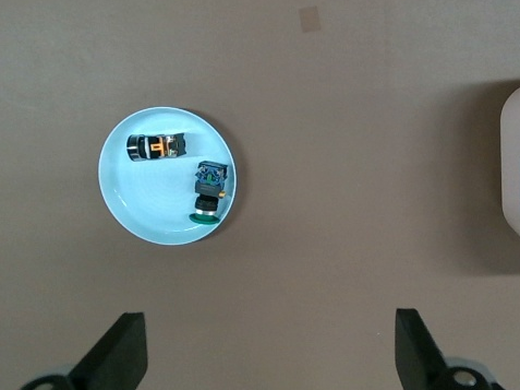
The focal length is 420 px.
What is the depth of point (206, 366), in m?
0.612
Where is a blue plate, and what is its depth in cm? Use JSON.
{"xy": [149, 197], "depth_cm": 57.5}
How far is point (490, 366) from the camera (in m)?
0.586
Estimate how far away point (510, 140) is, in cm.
46.5
